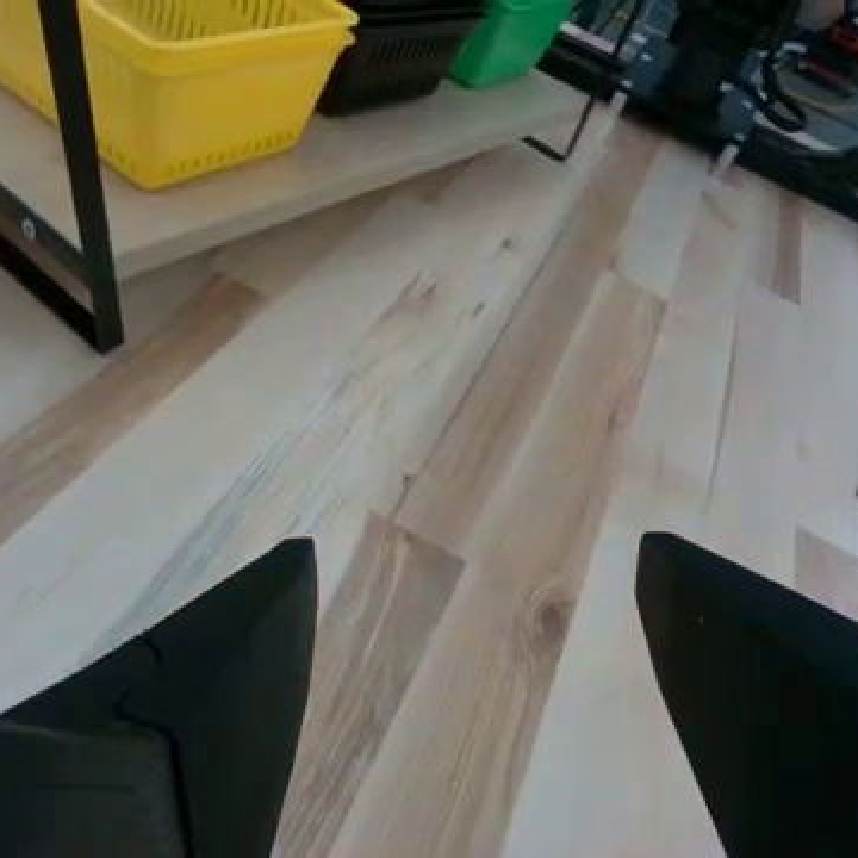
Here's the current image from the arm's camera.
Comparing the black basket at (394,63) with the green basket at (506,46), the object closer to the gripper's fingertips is the black basket.
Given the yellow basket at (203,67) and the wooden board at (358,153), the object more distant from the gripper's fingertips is the wooden board.
